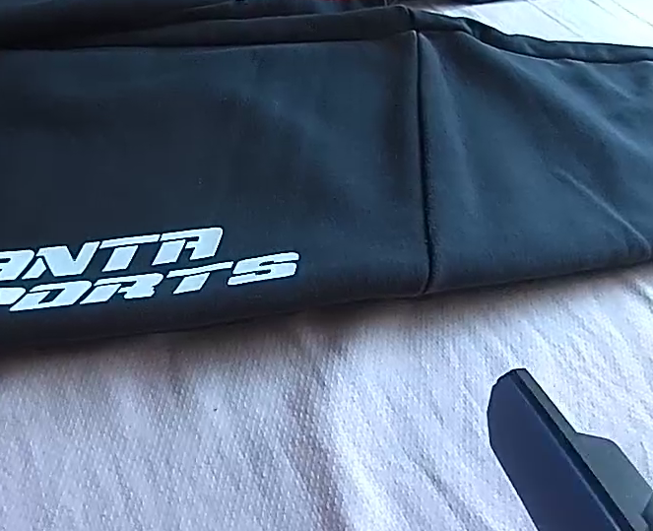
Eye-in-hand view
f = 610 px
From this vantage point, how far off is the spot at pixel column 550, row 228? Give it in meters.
0.225 meters or so.
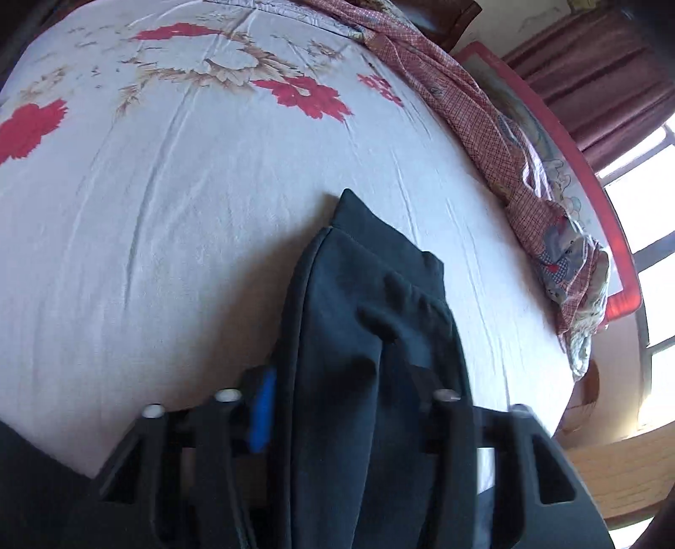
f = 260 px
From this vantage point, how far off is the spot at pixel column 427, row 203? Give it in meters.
0.288 meters or so.
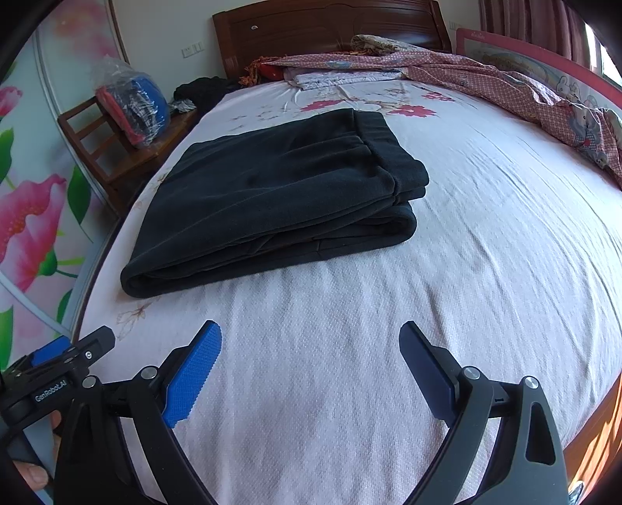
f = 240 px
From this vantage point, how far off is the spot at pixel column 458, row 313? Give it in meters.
0.155 meters or so.
